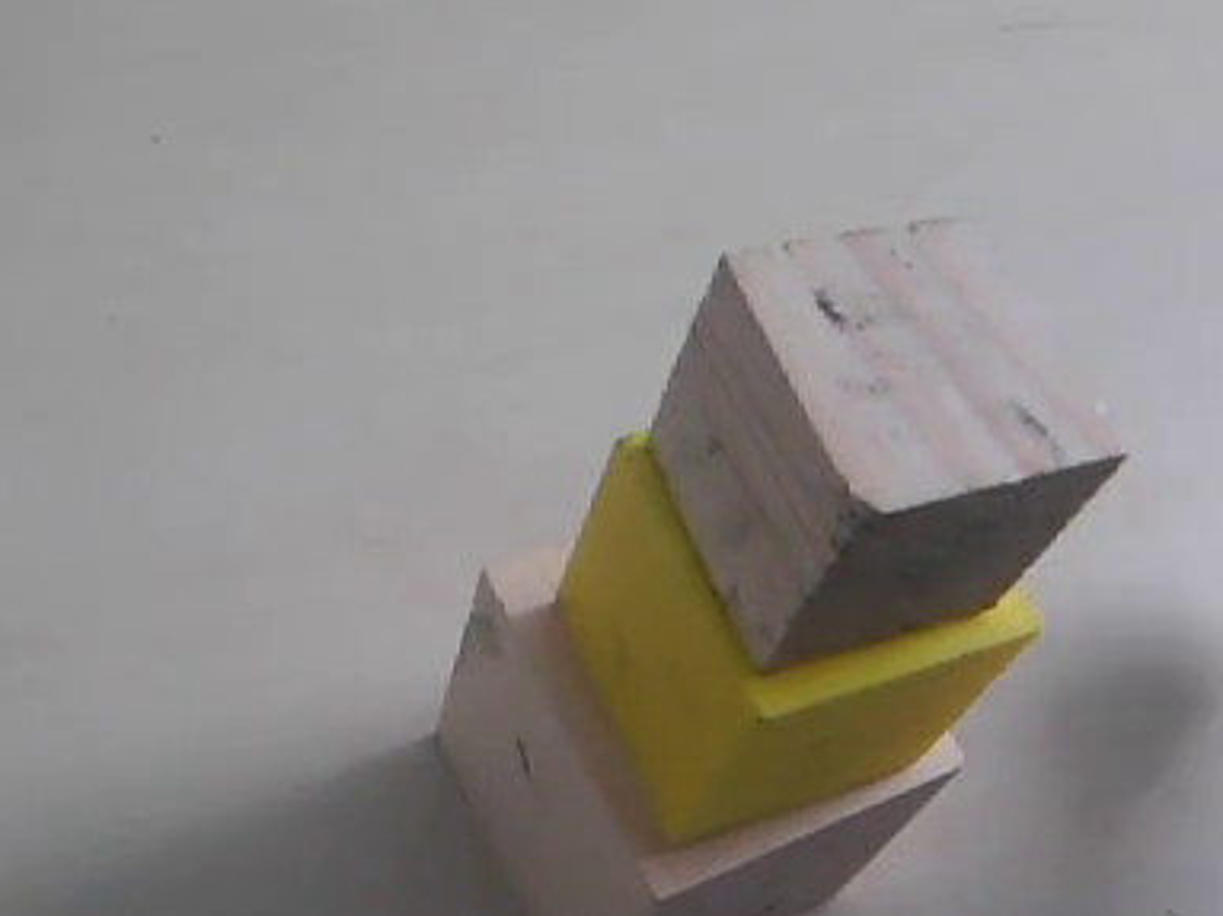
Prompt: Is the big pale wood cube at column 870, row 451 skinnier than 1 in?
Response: no

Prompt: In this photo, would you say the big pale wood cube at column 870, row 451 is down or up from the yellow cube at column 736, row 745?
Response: up

